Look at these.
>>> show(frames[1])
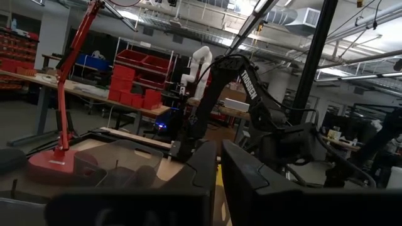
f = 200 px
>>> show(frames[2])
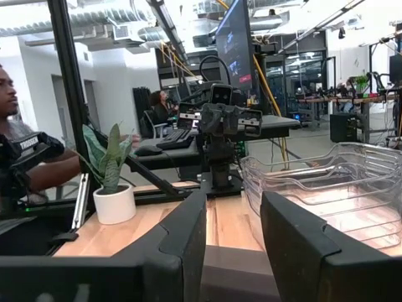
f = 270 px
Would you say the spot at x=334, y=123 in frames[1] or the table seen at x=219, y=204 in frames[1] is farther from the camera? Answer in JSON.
{"answer": "spot at x=334, y=123 in frames[1]"}
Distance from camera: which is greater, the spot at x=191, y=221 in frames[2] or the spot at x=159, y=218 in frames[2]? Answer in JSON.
{"answer": "spot at x=159, y=218 in frames[2]"}
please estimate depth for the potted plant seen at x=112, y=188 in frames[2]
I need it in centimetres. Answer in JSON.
{"answer_cm": 69}
